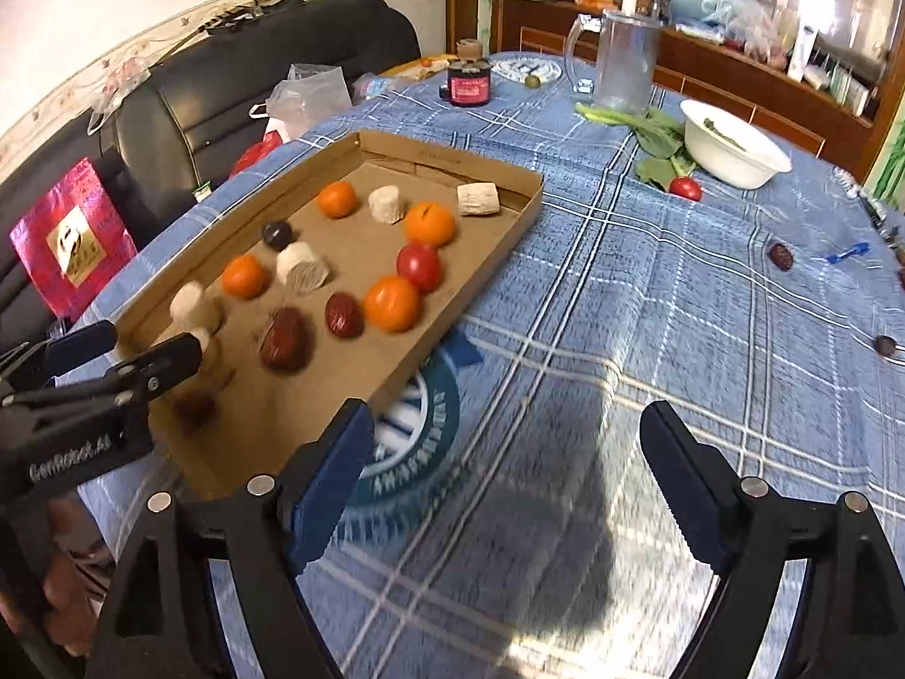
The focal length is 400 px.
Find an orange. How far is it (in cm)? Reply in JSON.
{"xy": [391, 306], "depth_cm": 22.1}
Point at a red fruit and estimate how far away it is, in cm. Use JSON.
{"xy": [420, 265], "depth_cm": 24.6}
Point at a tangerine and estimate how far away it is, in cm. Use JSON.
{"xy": [337, 198], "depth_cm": 29.5}
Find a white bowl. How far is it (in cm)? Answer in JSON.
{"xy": [745, 169], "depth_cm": 35.8}
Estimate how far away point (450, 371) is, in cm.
22.5
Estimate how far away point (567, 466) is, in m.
0.189
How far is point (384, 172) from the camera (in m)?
0.364
